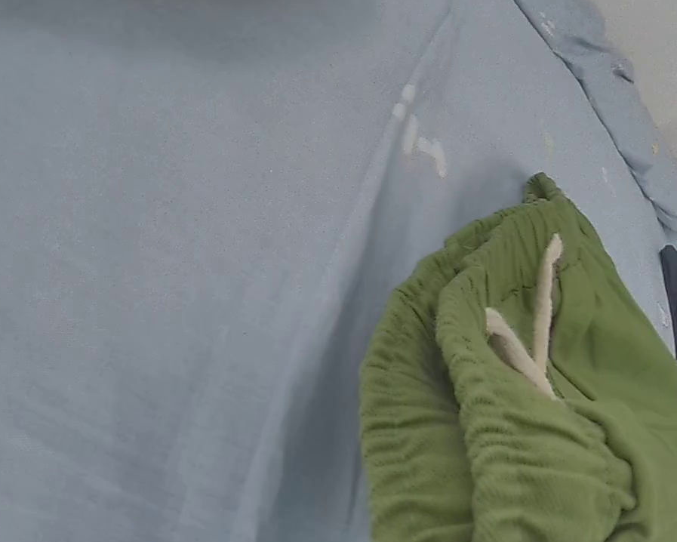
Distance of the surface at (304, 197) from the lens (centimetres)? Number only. 14.1
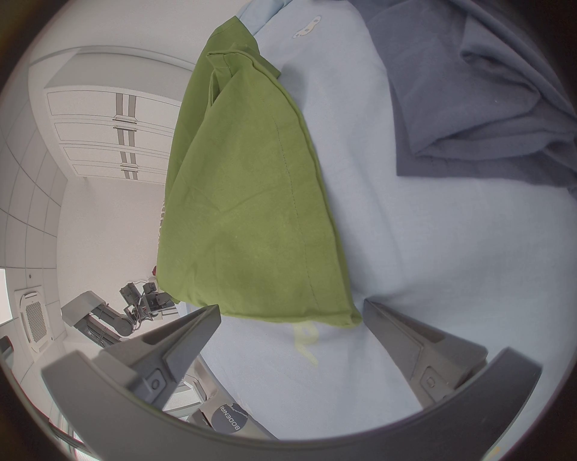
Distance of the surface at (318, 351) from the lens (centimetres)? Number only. 9.3
